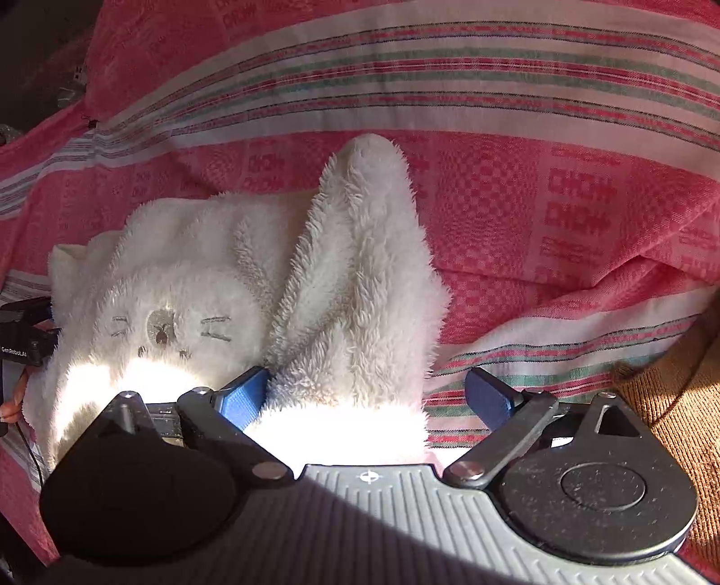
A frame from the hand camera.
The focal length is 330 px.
point-to-point distance the surface at x=629, y=220–the surface at x=352, y=110:
178 mm
the surface at x=329, y=70 distance from viewpoint:
183 mm
the surface at x=511, y=275 depth estimate:
166 mm
the surface at x=173, y=286 distance from the surface at x=329, y=70:
165 mm
est. distance the surface at x=511, y=275 to the surface at x=296, y=483:
151 mm
less depth (the surface at x=629, y=220 vs the surface at x=296, y=483):
The surface at x=296, y=483
depth at the surface at x=173, y=286:
134 mm
